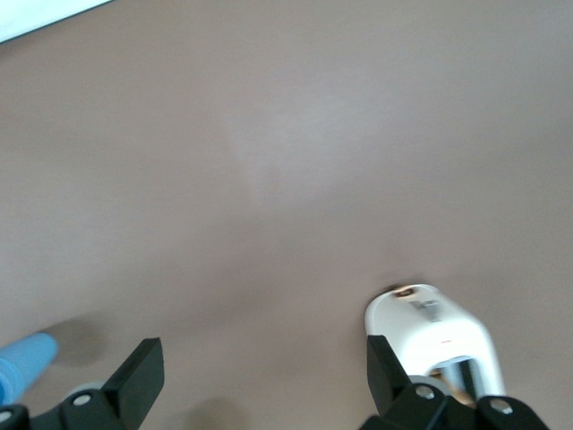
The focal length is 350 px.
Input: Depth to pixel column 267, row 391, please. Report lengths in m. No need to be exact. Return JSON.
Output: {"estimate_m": 0.63}
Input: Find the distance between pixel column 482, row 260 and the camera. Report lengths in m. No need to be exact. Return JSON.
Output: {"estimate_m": 0.61}
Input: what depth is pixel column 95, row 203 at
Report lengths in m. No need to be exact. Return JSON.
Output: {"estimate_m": 0.58}
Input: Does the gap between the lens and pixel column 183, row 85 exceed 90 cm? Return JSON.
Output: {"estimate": false}
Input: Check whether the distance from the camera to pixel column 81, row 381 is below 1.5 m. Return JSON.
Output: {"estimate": true}
